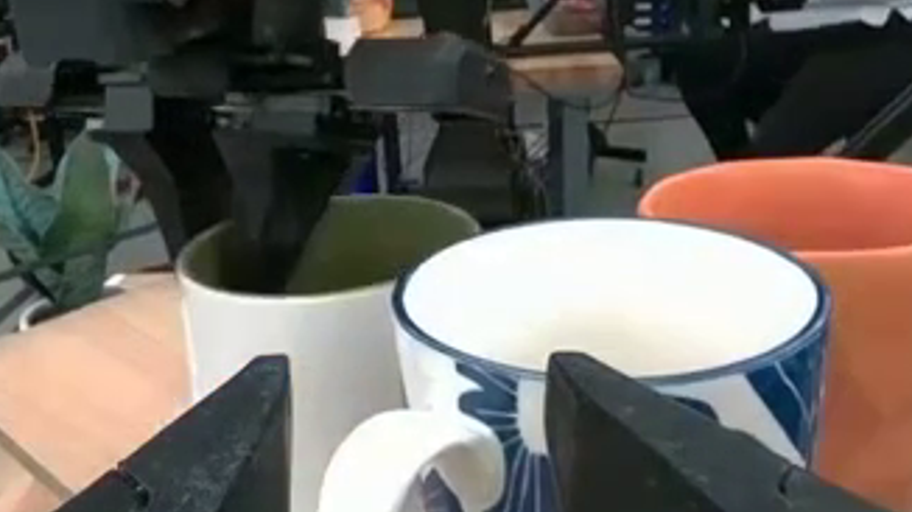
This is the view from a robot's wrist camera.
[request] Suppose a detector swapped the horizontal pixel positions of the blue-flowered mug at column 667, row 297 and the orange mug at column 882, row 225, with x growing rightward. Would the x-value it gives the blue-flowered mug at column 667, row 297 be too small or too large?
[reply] too large
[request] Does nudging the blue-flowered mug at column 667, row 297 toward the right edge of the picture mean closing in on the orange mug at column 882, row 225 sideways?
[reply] yes
